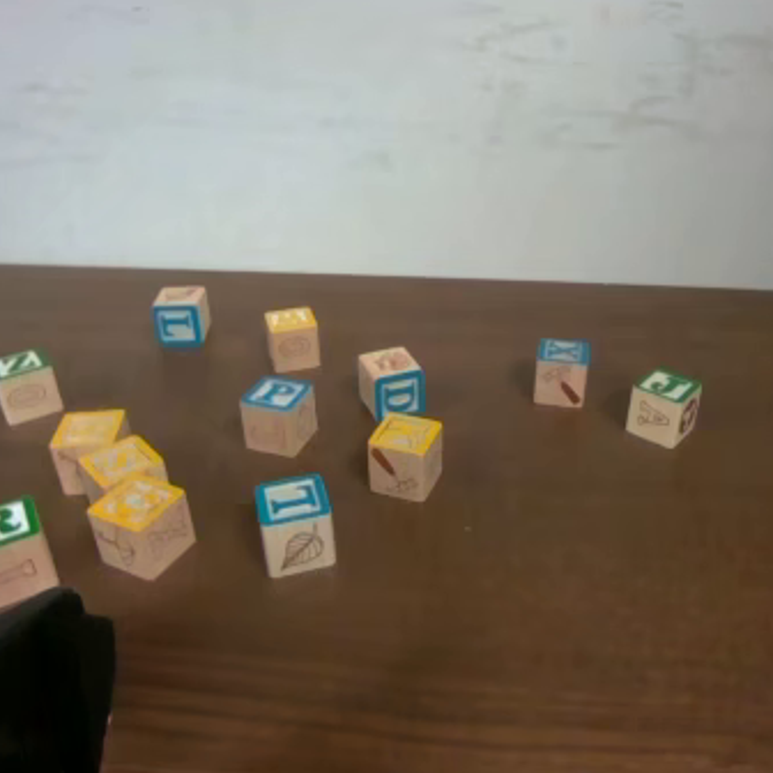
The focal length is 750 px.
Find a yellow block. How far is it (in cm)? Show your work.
Pixel: (408, 433)
Edge pixels: (379, 428), (433, 439)
Size in the image = √((433 − 379)² + (439 − 428)²) = 55 px
True size ≈ 2.9 cm
Distance from the camera = focal length × true size ÷ size in the image = 750 × 2.9 ÷ 55 = 39.5 cm
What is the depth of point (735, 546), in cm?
35.7
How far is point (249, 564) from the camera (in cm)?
33.9
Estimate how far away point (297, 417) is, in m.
0.404
